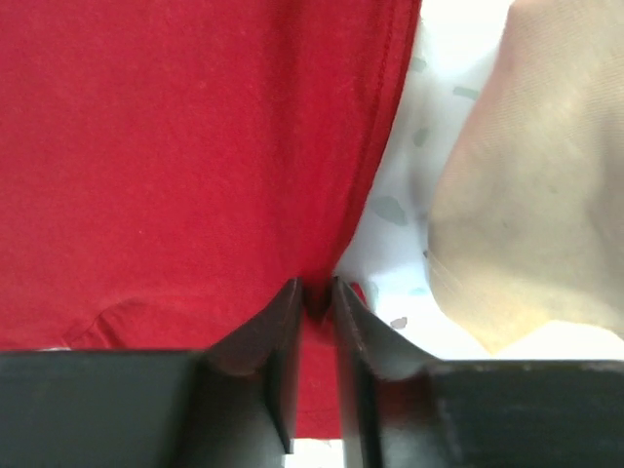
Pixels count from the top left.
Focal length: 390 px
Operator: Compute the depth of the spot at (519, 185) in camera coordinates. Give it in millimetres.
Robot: Somewhere near 149 mm.
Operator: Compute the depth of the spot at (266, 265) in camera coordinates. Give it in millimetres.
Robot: Somewhere near 199 mm.
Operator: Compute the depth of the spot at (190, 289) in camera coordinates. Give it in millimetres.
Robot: Somewhere near 219 mm.
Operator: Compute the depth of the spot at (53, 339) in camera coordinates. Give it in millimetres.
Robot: Somewhere near 277 mm.
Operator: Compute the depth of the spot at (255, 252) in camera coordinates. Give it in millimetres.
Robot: Somewhere near 199 mm.
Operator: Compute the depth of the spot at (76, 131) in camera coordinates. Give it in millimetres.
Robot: Somewhere near 199 mm.
